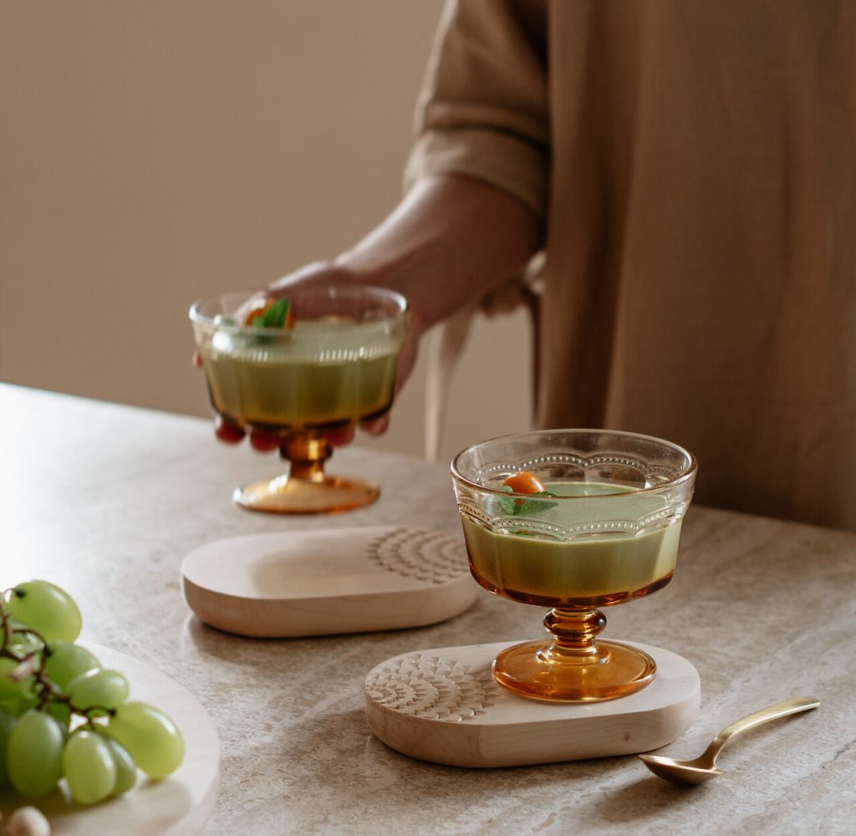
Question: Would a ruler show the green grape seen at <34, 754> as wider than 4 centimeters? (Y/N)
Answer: N.

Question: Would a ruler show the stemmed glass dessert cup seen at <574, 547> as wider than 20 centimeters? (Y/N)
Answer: N.

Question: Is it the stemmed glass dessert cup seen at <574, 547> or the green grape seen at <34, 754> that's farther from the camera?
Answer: The stemmed glass dessert cup.

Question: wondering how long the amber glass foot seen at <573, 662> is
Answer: 7.1 centimeters.

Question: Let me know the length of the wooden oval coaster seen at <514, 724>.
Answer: 13.7 centimeters.

